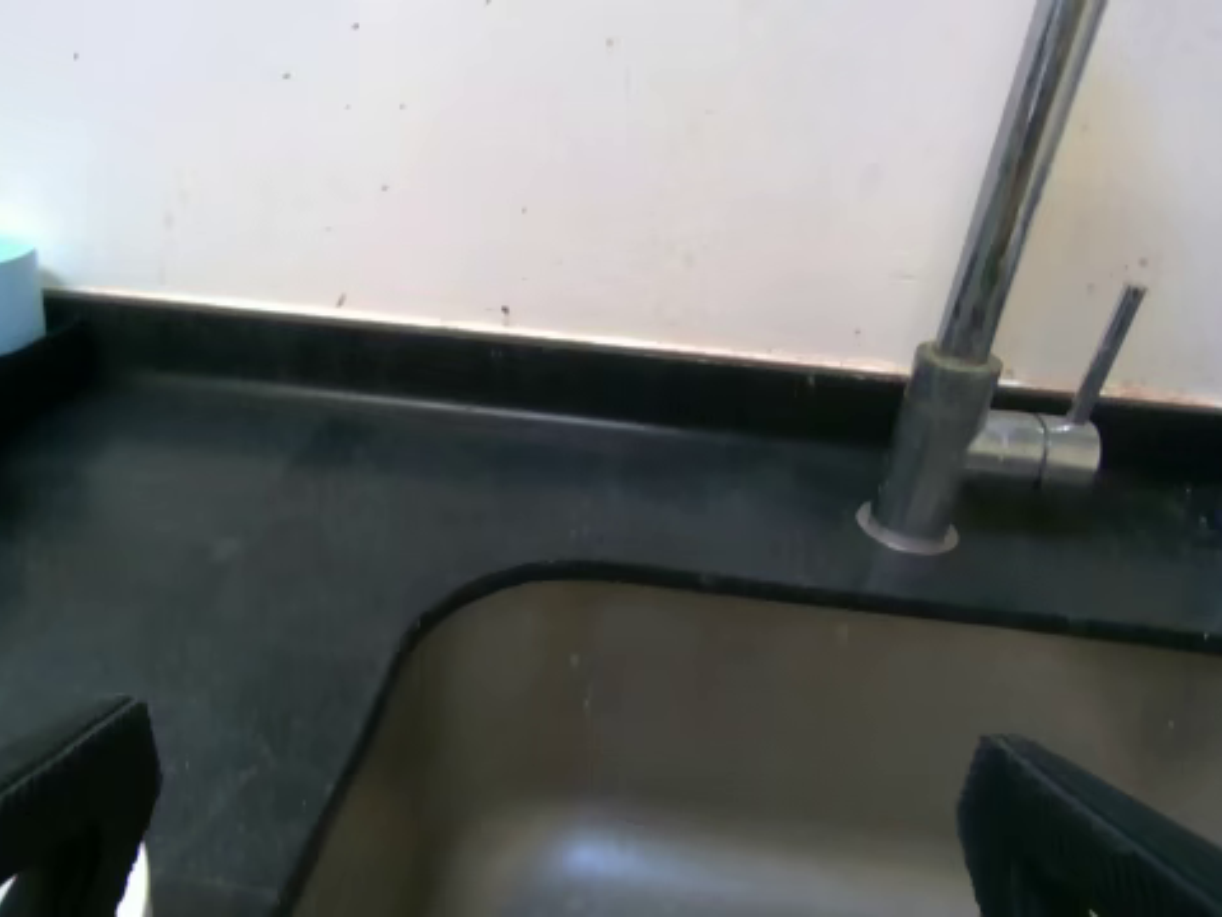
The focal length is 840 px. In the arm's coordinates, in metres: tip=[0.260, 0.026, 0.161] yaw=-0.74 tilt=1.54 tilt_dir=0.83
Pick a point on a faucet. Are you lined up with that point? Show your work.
Faucet: pixel (996, 281)
Going straight down, the gripper lands: below the picture
Offset right in the picture ≈ 0.186 m
Offset up in the picture ≈ 0.289 m
Picture right, in the arm's axes = (cos(yaw), sin(yaw)) = (cos(-0.74), sin(-0.74)) = (0.738, -0.674)
Picture up, in the arm's axes = (-sin(yaw), cos(yaw)) = (0.674, 0.738)
Move = offset right · picture right + offset up · picture up = 0.186 · (0.738, -0.674) + 0.289 · (0.674, 0.738) = (0.332, 0.088) m
New position = tip + move = (0.260, 0.026) + (0.332, 0.088) = (0.592, 0.114) m
Length of the move = √(0.332² + 0.088²) = 0.343 m
Lined up (within 0.02 m)? 0.343 ≥ 0.02, so no
